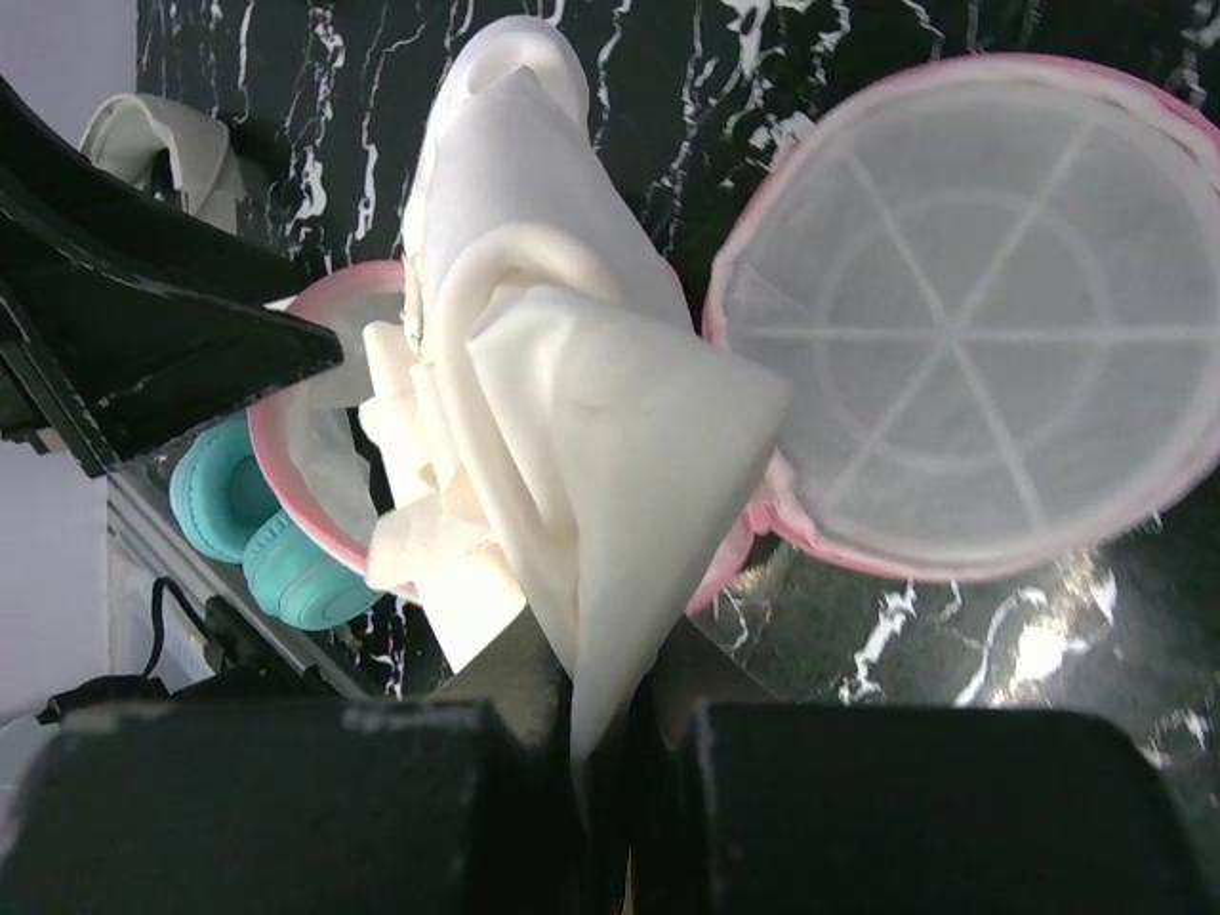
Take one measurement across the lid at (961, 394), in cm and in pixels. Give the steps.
True size ≈ 15.9 cm
Edges: (961, 58), (961, 580)
Size in pixels = 580 − 58 = 522 px
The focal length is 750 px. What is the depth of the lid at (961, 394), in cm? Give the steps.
Distance from the camera = focal length × true size / size in pixels = 750 × 15.9 / 522 = 22.8 cm
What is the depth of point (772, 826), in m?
0.031
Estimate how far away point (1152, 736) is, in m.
0.234
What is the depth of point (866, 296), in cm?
26.1
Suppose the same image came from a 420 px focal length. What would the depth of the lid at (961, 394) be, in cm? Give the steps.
Distance from the camera = focal length × true size / size in pixels = 420 × 15.9 / 522 = 12.8 cm
